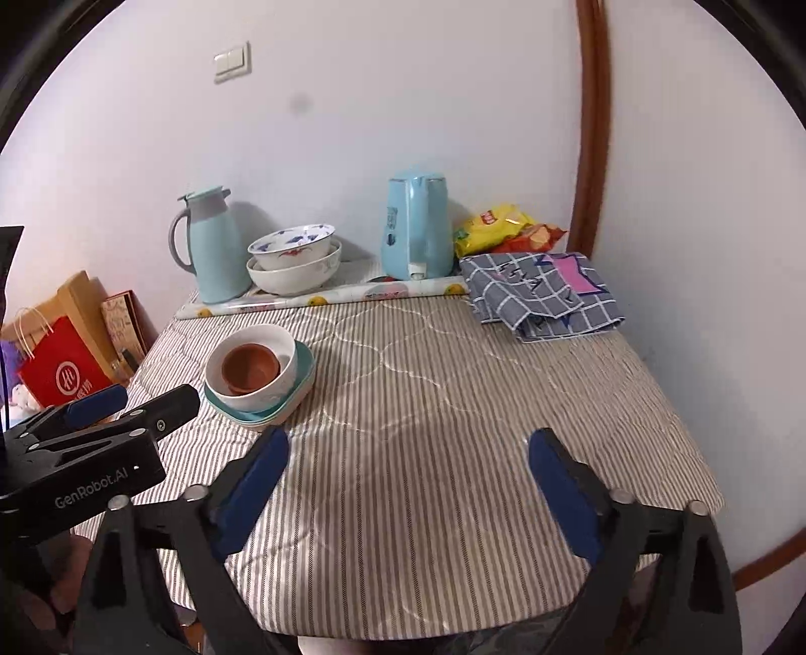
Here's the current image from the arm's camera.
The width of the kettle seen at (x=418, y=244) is 12.2 cm.
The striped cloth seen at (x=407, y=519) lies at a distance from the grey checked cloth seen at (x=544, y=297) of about 40.9 cm.
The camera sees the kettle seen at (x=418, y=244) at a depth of 49.0 cm.
